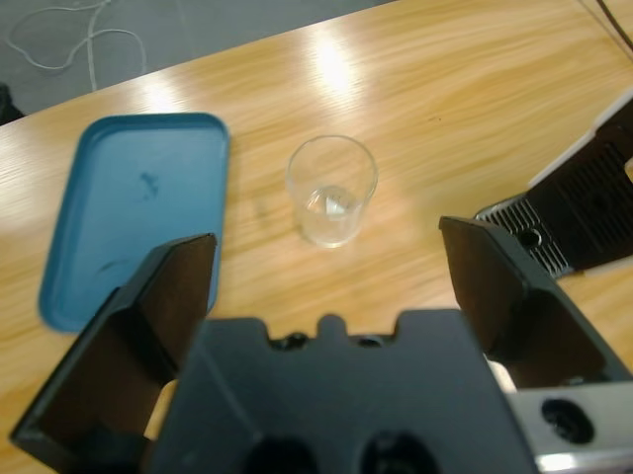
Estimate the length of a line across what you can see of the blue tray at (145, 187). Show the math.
Actual size ≈ 17.4 cm
Opposite edges: (58, 215), (221, 230)
Size in the image = √((221 − 58)² + (230 − 215)²) = 164 px
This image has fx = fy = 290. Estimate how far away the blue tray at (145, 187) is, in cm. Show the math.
Depth = focal length × actual size ÷ size in the image = 290 × 17.4 ÷ 164 = 30.8 cm
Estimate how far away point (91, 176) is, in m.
0.323
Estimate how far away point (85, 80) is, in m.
1.468
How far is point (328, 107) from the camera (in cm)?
34.6
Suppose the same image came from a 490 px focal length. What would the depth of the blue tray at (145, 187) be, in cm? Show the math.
Depth = focal length × actual size ÷ size in the image = 490 × 17.4 ÷ 164 = 52.0 cm
